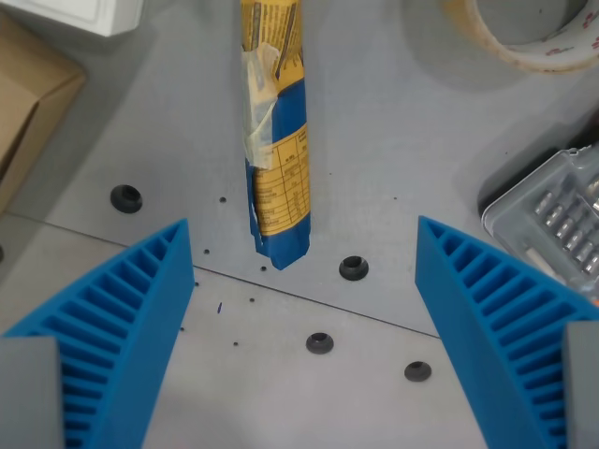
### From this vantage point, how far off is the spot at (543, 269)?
About 12.6 inches.

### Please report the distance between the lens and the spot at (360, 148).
12.3 inches or so.

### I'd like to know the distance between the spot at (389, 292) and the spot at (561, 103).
Around 5.7 inches.

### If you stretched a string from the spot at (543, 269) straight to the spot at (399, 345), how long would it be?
Around 4.1 inches, point to point.

